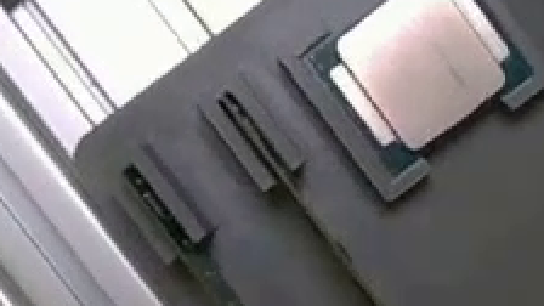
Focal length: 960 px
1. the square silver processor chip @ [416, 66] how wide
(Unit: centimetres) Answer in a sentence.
The estimated width of the square silver processor chip @ [416, 66] is 4.8cm.
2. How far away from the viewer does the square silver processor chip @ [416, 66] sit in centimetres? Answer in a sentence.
In this image, the depth of the square silver processor chip @ [416, 66] is roughly 29.0cm.
